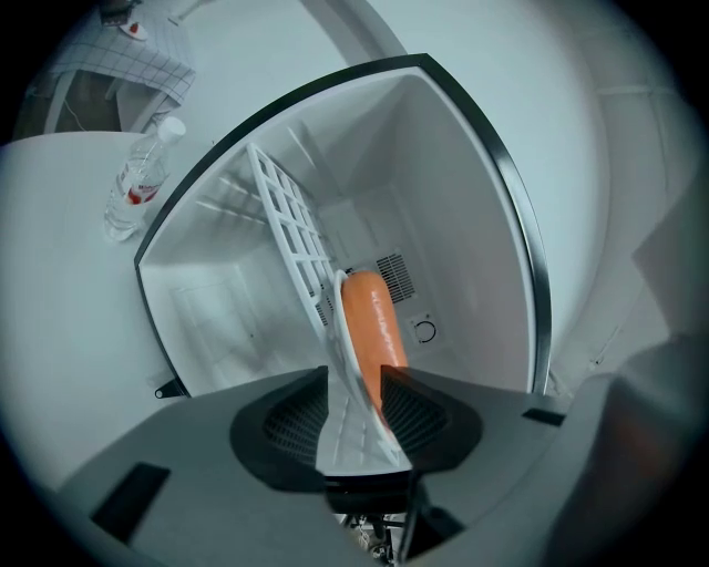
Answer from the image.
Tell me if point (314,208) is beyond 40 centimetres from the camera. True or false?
false
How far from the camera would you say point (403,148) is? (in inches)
6.6 inches
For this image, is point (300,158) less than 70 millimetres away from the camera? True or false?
false
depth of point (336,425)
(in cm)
22.9 centimetres
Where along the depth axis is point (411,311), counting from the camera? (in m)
0.316 metres
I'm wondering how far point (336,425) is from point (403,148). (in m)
0.417 metres
